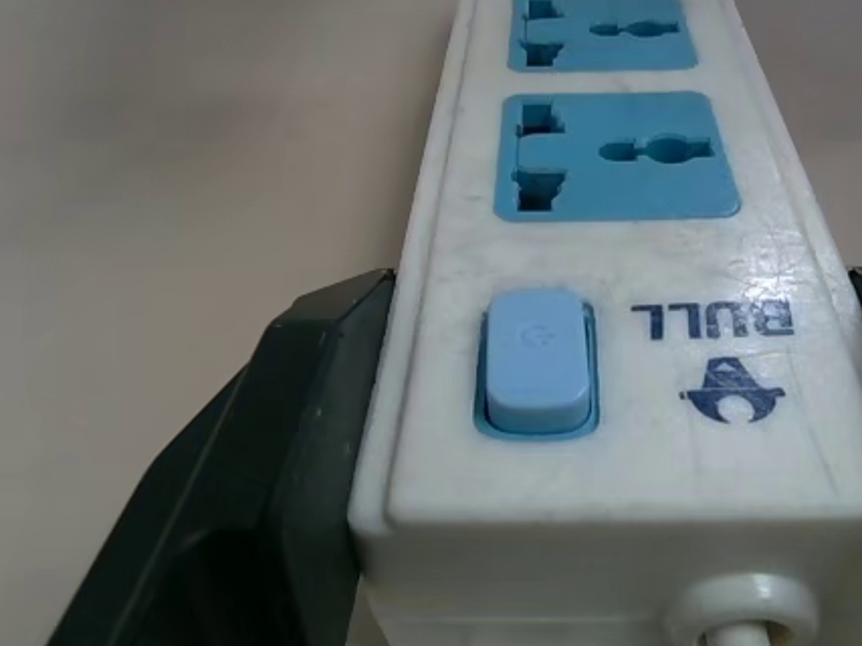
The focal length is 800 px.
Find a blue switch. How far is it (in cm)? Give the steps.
Pixel: (535, 360)
Opposite edges: (479, 363), (596, 363)
Span in pixels = 596 − 479 = 117 px
Physical span ≈ 1.2 cm
Distance = focal length × physical span / span in pixels = 800 × 1.2 / 117 = 8.2 cm
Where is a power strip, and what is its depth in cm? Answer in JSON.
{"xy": [630, 257], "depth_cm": 10.0}
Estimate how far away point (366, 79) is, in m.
0.19
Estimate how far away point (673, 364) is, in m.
0.09
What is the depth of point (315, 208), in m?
0.15
